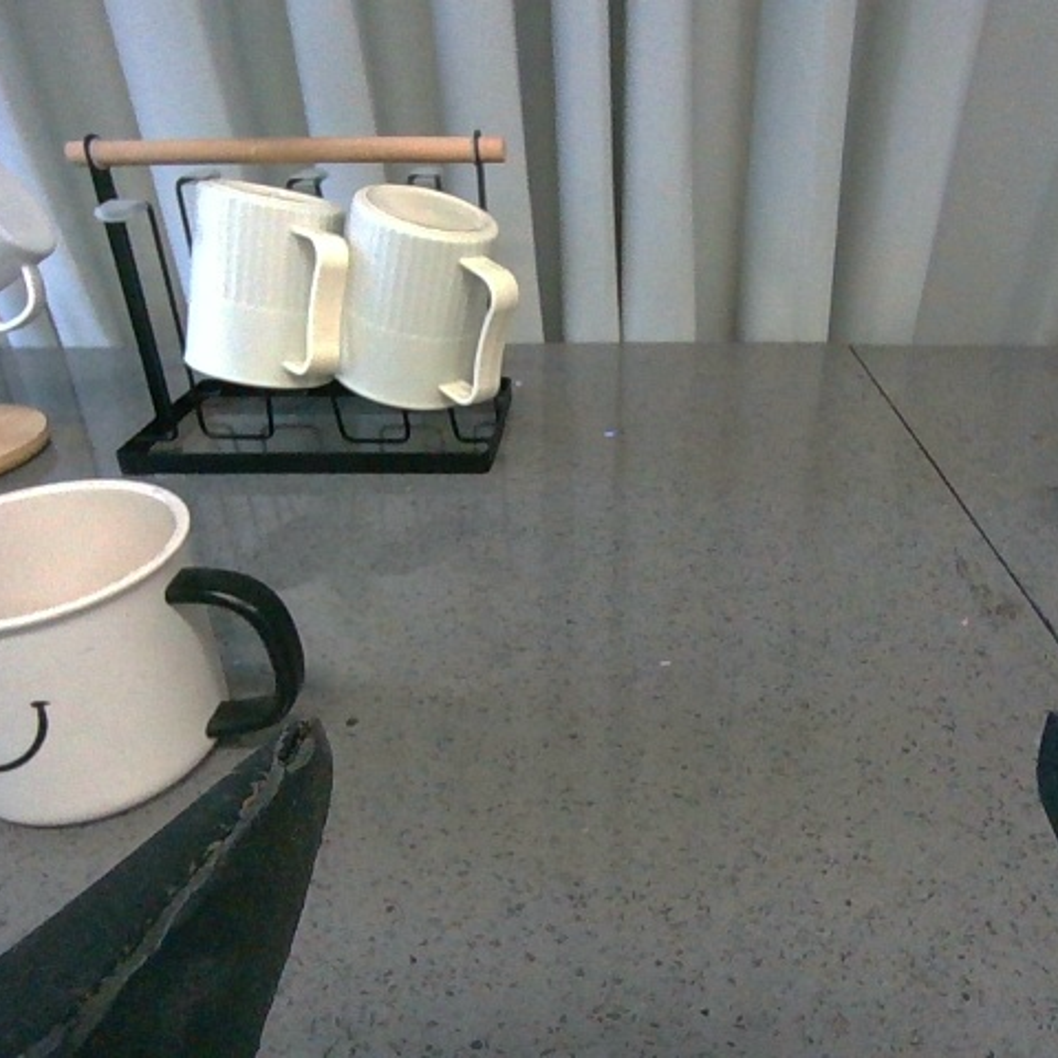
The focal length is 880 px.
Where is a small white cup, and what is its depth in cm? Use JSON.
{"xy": [422, 331], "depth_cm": 45.7}
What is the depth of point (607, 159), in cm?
67.8
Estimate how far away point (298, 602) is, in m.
0.408
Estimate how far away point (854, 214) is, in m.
0.713
